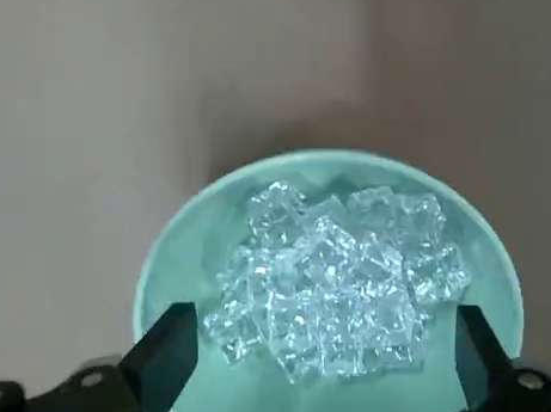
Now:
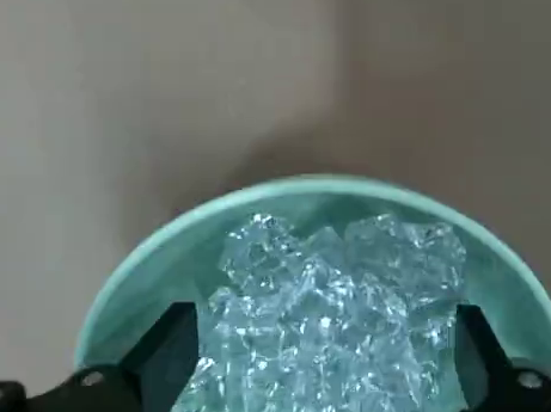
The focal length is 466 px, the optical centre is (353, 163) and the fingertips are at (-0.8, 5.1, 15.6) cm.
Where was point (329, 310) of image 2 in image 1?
[336, 258]
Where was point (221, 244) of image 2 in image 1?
[246, 206]
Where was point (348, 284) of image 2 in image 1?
[350, 241]
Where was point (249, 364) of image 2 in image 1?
[270, 302]
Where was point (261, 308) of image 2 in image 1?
[278, 257]
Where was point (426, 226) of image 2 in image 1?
[415, 197]
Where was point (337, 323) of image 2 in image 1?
[342, 270]
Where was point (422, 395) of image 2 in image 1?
[413, 334]
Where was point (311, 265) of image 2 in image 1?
[322, 224]
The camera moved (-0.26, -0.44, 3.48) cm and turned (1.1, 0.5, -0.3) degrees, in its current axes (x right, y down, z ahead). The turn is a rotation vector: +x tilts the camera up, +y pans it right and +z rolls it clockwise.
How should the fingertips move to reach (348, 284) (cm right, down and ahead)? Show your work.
Match in image 1: (350, 241)
Lens distortion: small
Without the rotation = (350, 241) rotated by (-1.1, -0.5, 0.3) degrees = (345, 250)
Shift in y = 250 - 284 = -34 px
Pixels from centre = 250 - 163 = 87 px
Depth = (focal length × move down - pixels from centre × move ahead) / shift = (466 × (-0.44) - 87 × 3.48) / (-34) = (-205.04 - 302.76) / (-34) = -507.8 / (-34) = 14.9 cm
Right of the camera = (x - centre x) × depth / focal length = (348 - 353) × 14.9 / 466 = -0.2 cm
Down from the camera = (y - centre y) × depth / focal length = (284 - 163) × 14.9 / 466 = 3.9 cm
Offset = (right, down, depth) - fingertips = (-0.2, 3.9, 14.9) - (-0.8, 5.1, 15.6) = (0.6, -1.2, -0.7) cm
If I closed now, would that point be between the fingertips? maybe
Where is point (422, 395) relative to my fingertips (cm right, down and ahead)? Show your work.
Match in image 1: (413, 334)
Lens distortion: small
Without the rotation = (413, 334) rotated by (-1.1, -0.5, 0.3) degrees = (408, 344)
Shift in y = 344 - 395 = -51 px
Pixels from centre = 344 - 163 = 181 px
Depth = (focal length × move down - pixels from centre × move ahead) / shift = (466 × (-0.44) - 181 × 3.48) / (-51) = (-205.04 - 629.88) / (-51) = -834.92 / (-51) = 16.4 cm
Right of the camera ≈ 2.5 cm
Down from the camera ≈ 8.3 cm
Offset = (right, down, depth) - fingertips = (2.5, 8.3, 16.4) - (-0.8, 5.1, 15.6) = (3.3, 3.2, 0.8) cm
If I closed now, would that point be between the fingertips? no
